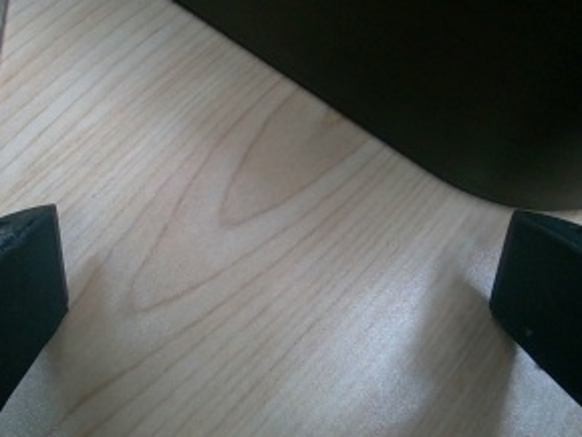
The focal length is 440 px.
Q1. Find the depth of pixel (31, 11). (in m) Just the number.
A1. 0.122

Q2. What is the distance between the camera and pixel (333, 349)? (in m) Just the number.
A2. 0.093

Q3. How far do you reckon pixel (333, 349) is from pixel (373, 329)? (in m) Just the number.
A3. 0.010

